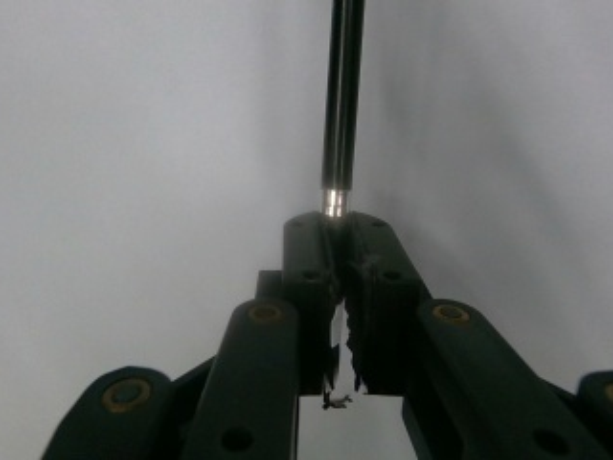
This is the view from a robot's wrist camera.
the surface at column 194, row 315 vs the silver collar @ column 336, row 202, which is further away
the surface at column 194, row 315
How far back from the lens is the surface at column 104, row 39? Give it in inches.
about 5.2 in
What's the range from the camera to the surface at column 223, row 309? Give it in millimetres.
about 139 mm
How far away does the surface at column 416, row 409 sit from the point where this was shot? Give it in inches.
about 2.8 in
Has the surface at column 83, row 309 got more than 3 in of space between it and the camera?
yes
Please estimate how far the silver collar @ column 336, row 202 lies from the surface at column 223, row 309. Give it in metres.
about 0.069 m
